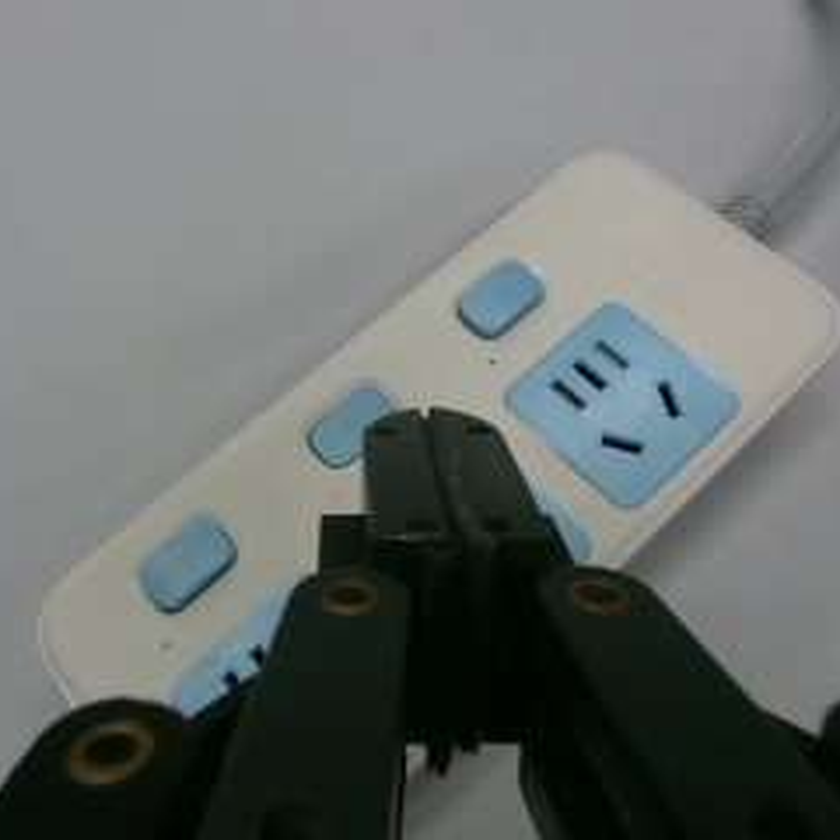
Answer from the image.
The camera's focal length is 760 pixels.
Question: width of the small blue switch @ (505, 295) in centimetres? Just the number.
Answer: 1.2

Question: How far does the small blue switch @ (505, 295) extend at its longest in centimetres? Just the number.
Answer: 1.9

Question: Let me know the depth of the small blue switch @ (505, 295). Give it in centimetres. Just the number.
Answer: 16.1

